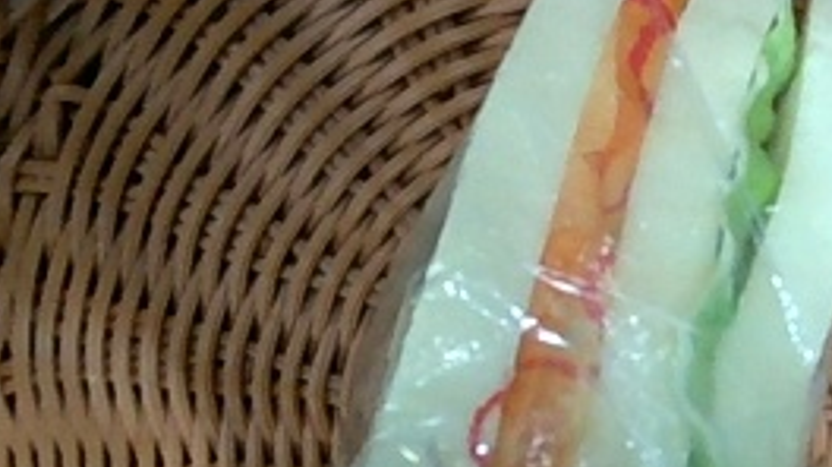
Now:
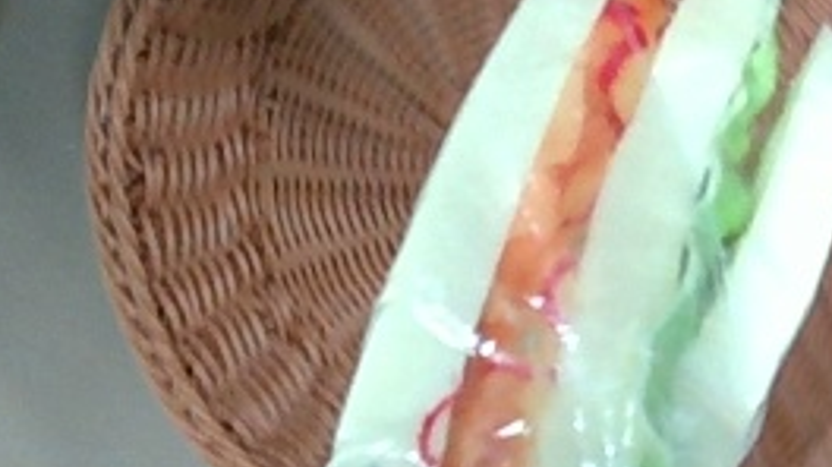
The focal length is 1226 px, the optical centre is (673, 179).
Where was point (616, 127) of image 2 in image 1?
moved
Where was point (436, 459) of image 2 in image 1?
moved
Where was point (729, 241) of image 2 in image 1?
moved
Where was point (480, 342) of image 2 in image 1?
moved
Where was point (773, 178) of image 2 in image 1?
moved
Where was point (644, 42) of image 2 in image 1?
moved
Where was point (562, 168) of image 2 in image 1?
moved
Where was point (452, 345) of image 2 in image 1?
moved
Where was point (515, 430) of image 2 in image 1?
moved
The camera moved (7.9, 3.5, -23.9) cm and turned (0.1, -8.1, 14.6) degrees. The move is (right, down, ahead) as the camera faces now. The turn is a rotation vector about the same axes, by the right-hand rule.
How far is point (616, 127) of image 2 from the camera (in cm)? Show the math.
Match in image 1: it moved, so can't triangulate
Depth by eye ≈ 12.9 cm
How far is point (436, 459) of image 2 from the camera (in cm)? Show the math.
Match in image 1: it moved, so can't triangulate
Depth by eye ≈ 11.2 cm
